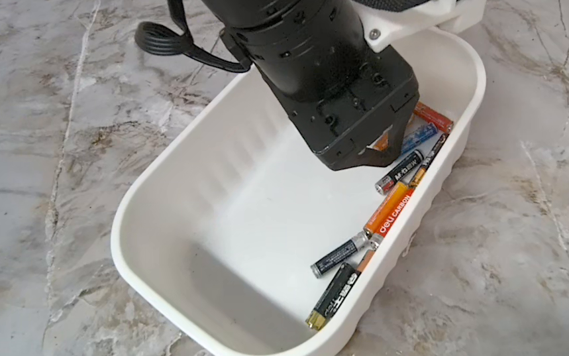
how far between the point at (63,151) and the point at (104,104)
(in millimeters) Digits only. 53
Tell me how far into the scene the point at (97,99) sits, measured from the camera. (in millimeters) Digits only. 473
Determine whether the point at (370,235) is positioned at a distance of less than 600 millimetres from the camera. yes
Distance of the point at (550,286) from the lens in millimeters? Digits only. 253
